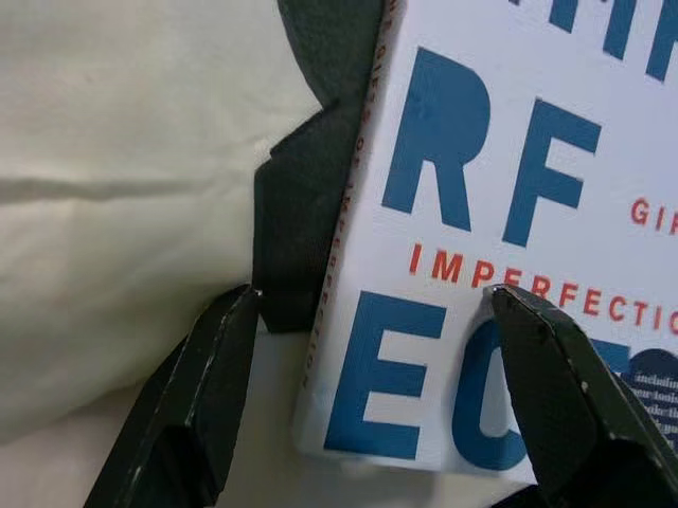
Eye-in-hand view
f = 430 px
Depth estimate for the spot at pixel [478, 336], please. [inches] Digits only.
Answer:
4.4
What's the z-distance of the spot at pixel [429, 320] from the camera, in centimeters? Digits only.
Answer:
10.6
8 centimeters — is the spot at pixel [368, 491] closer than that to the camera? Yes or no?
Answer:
No
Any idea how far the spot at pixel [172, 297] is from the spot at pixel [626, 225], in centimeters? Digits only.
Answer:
11.9
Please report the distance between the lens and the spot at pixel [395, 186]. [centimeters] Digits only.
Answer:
9.8
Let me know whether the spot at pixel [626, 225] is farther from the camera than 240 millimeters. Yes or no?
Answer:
No
